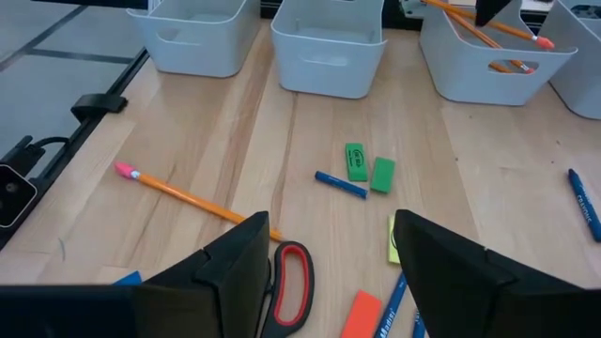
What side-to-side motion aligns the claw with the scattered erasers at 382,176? 7.3 cm to the right, more or less.
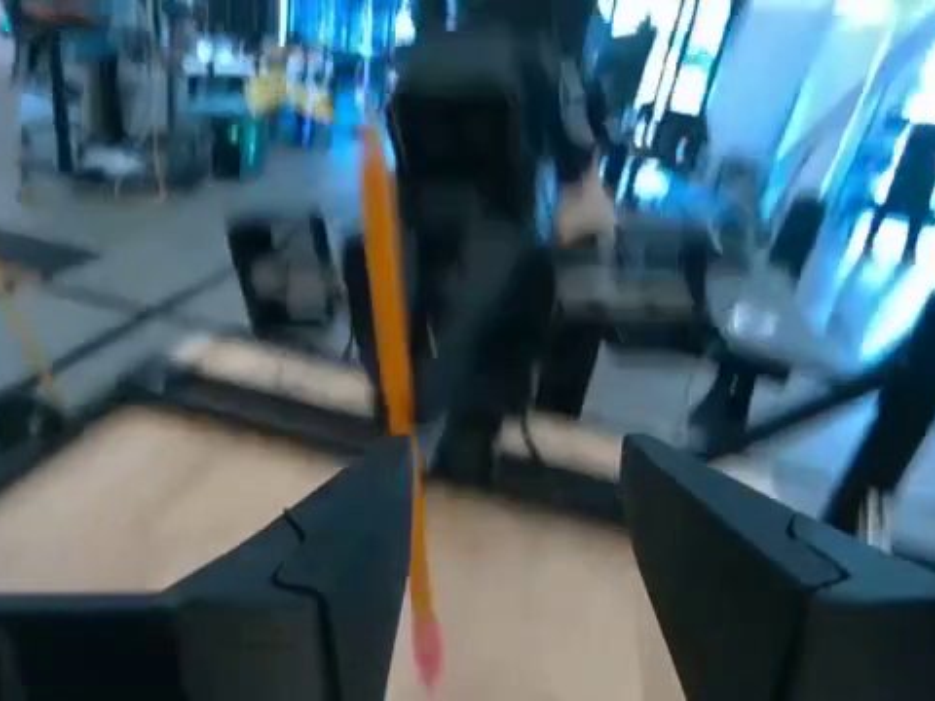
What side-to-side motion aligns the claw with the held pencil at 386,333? 3.1 cm to the left, more or less.
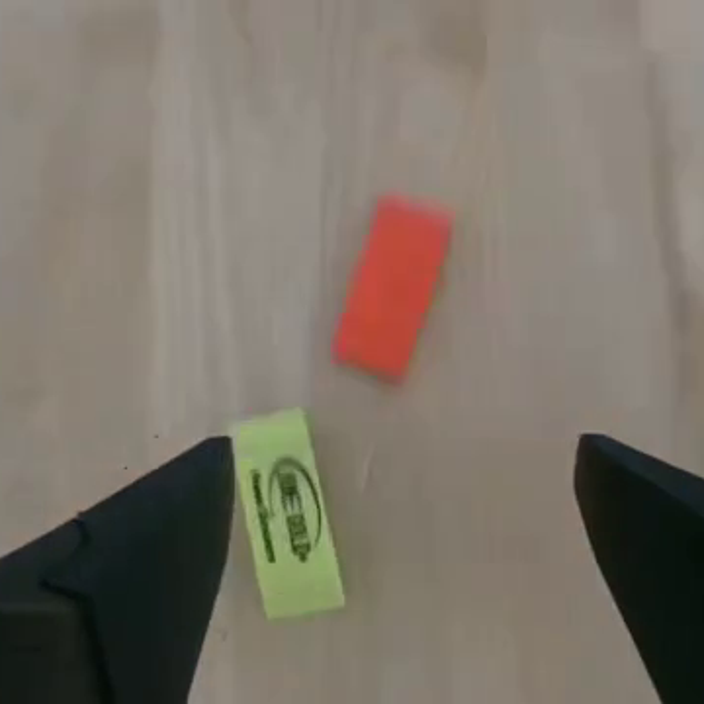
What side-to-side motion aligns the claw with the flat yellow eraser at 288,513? 2.6 cm to the left, more or less.
